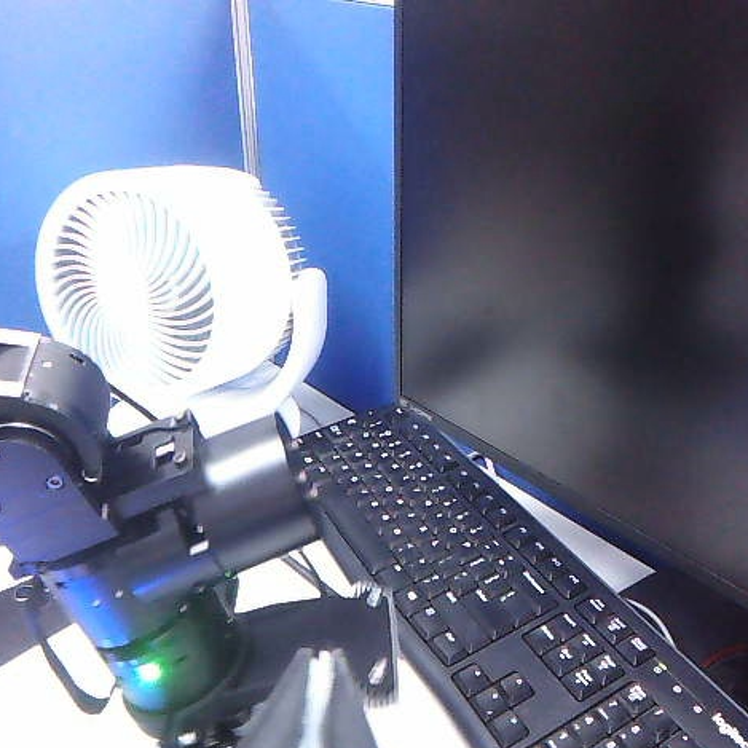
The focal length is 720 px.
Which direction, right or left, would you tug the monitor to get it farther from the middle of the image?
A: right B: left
A: right
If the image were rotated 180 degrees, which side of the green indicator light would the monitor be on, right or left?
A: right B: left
B: left
